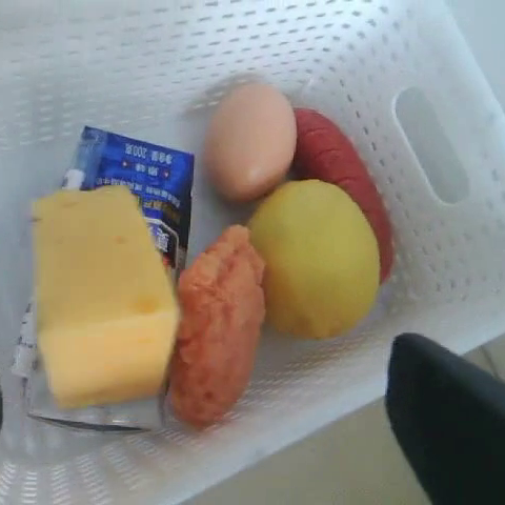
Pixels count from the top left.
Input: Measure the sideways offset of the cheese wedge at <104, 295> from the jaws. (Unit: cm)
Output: left: 2.2 cm
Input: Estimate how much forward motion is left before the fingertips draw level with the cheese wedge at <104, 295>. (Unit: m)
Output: ~0.018 m
